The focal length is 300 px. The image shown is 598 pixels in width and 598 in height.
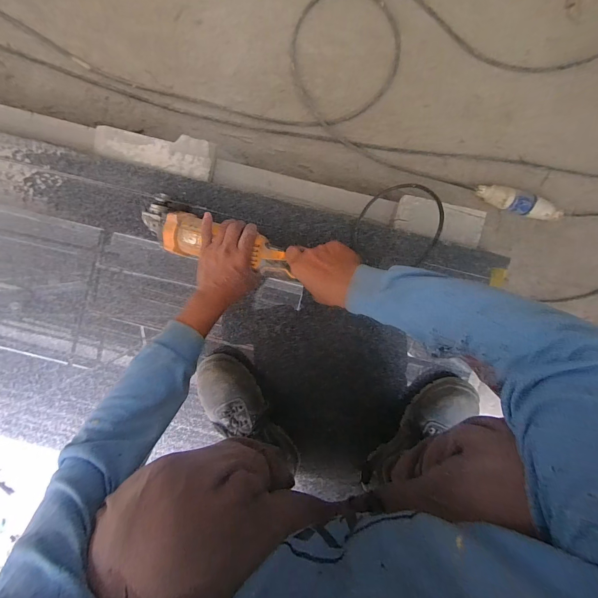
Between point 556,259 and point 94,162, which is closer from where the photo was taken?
point 94,162

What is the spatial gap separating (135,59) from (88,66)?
0.385 feet

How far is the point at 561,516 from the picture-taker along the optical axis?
7.30 inches

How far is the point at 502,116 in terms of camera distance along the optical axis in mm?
701

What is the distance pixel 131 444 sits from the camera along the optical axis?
1.017ft

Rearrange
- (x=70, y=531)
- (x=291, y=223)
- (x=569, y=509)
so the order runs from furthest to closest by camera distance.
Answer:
(x=291, y=223) > (x=70, y=531) > (x=569, y=509)

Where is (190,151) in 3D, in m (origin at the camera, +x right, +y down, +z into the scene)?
(-0.214, -0.290, 0.587)

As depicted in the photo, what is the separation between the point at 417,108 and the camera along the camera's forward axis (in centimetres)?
70.6

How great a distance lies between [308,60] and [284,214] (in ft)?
1.373

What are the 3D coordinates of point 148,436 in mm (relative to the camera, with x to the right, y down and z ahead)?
(-166, 151, 327)

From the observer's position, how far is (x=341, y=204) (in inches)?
24.00

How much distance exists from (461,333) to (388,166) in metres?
0.563

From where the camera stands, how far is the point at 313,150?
0.731 metres

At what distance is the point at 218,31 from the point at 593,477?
3.227ft

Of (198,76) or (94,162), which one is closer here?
(94,162)

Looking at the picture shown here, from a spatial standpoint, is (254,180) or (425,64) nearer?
(254,180)

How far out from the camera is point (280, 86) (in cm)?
71.8

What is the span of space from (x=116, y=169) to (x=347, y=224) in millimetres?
463

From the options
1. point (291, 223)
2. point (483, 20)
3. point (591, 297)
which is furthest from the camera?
point (591, 297)

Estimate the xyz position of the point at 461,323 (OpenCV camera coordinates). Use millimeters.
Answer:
(161, 24, 296)

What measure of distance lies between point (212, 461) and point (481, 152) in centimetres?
84.2

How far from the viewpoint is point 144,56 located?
723 millimetres

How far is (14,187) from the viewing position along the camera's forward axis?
595 mm
